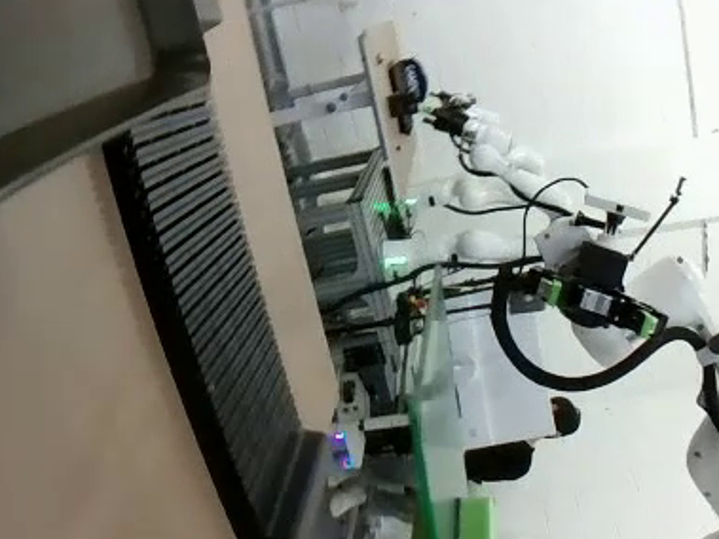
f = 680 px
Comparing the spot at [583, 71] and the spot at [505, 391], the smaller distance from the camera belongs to the spot at [505, 391].
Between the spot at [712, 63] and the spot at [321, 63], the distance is 243cm.
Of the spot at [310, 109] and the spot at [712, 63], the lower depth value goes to the spot at [310, 109].
